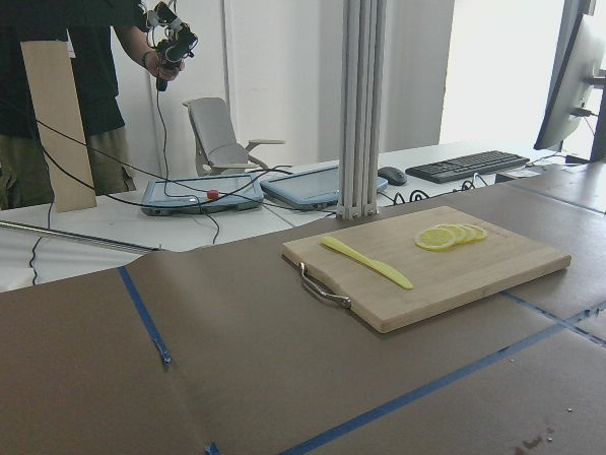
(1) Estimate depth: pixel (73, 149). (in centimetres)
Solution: 109.3
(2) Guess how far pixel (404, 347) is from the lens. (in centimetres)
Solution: 45.3
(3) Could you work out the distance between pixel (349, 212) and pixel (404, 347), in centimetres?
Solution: 31.2
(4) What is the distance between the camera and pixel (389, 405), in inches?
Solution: 15.4
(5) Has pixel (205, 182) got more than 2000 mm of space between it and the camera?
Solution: no
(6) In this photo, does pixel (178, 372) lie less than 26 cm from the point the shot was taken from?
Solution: no
